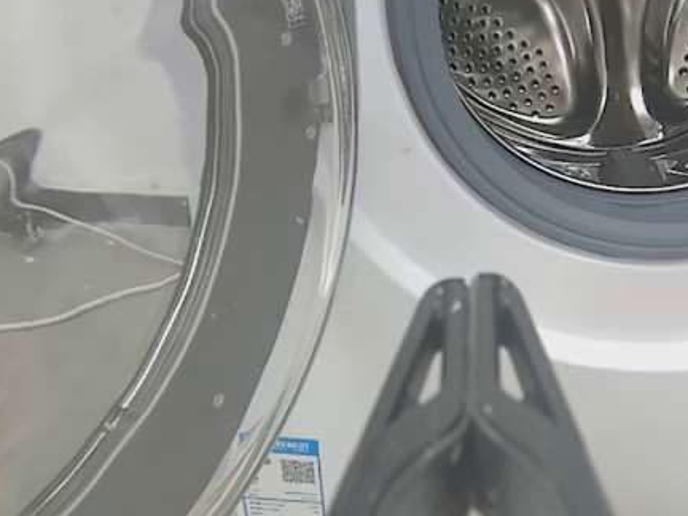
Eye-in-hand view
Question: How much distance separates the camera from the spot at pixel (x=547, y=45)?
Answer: About 31.3 inches.

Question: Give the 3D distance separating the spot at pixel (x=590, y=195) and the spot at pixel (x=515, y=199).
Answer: About 2.2 inches.

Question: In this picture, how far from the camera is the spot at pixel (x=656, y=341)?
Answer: About 20.7 inches.

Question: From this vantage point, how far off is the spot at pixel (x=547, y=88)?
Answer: About 31.8 inches.

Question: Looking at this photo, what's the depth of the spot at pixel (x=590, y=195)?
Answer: About 20.2 inches.

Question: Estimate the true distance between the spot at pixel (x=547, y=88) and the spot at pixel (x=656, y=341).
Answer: About 14.6 inches.

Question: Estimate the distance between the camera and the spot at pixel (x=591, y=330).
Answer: About 21.0 inches.

